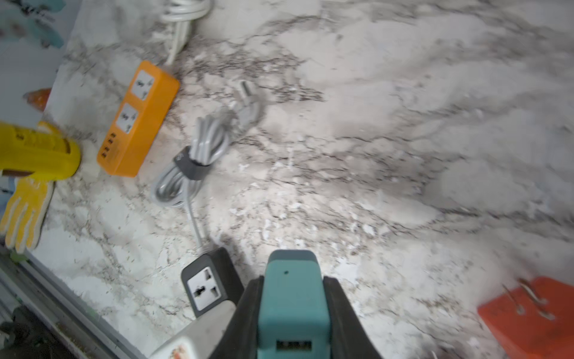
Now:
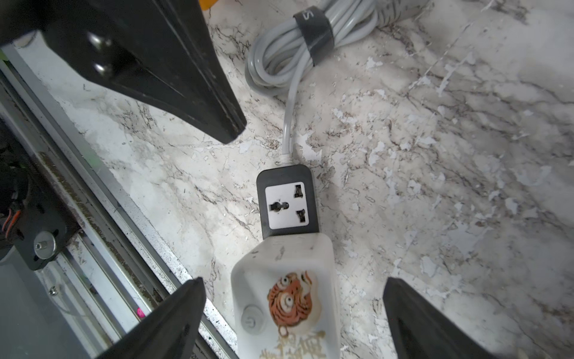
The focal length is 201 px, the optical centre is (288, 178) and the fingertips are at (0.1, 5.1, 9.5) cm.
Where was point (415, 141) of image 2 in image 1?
[287, 209]
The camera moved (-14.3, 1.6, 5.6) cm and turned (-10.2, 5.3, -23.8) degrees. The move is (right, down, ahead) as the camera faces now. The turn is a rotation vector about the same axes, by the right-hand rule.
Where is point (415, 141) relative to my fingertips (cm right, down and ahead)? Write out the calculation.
In image 1: (287, 209)
Lens distortion: small
Corrected for the turn = (287, 209) rotated by (10.2, -5.3, 23.8) degrees = (264, 167)
Parallax in x = 264 - 415 = -151 px
Pixels from centre = 264 - 288 = -24 px
Depth = (focal length · move right - pixels from centre · move ahead) / parallax = (201 · (-14.3) - (-24) · 5.6) / (-151) = (-2874.3 - (-134.4)) / (-151) = -2739.9 / (-151) = 18.1 cm
Right of the camera ≈ 11.5 cm
Down from the camera ≈ -3.1 cm
From the fingertips = (right, down, depth) - fingertips = (11.5, -3.1, 18.1) - (0.1, 5.1, 9.5) = (11.4, -8.2, 8.6) cm
Between the fingers? no
